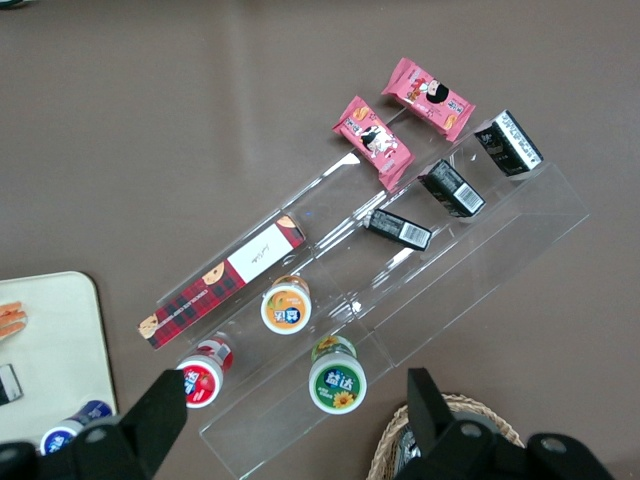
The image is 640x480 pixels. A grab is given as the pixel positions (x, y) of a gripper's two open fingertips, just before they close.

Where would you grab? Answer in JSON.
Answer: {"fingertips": [[256, 307], [319, 297]]}

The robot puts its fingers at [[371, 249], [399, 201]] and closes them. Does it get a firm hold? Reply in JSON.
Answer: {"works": true}

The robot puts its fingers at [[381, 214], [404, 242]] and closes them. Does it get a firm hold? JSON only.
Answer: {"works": false, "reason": "too_narrow"}

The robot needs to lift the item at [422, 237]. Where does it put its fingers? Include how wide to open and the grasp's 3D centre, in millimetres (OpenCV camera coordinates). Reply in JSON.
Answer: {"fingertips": [[385, 247], [401, 210]], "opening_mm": 50, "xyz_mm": [85, -14, 475]}

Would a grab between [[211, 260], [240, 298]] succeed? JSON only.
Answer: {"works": true}

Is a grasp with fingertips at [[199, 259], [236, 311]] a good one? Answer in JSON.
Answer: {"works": true}

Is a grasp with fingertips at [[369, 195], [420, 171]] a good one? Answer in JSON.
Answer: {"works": false, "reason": "slips"}

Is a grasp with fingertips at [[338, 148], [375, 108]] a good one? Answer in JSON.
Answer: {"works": true}

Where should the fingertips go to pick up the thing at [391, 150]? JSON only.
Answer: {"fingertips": [[355, 169], [390, 121]]}

